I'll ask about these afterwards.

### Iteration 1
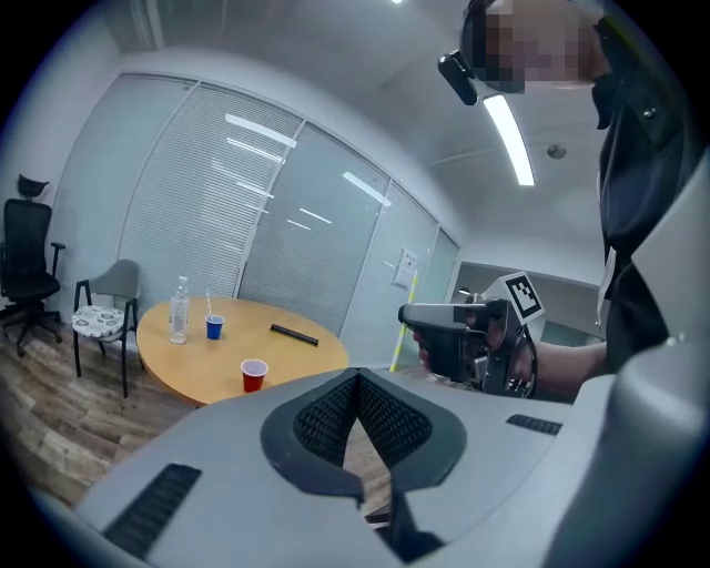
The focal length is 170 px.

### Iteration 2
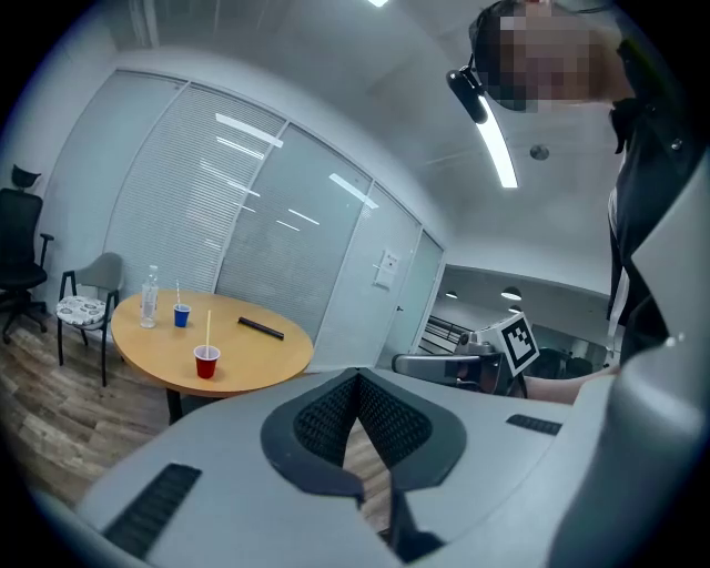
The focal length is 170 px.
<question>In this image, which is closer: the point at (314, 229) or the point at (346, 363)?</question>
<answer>The point at (314, 229)</answer>
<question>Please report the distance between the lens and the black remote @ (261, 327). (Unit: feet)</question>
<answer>About 3 feet</answer>
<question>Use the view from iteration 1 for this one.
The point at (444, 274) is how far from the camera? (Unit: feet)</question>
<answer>About 9 feet</answer>
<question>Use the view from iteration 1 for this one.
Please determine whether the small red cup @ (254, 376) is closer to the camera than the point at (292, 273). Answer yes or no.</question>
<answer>Yes</answer>
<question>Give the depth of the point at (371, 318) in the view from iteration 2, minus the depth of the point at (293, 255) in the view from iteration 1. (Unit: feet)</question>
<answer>3 feet</answer>
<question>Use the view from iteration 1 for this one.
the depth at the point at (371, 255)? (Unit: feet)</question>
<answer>About 6 feet</answer>
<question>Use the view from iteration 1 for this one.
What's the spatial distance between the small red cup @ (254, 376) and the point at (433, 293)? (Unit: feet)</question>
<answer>About 9 feet</answer>
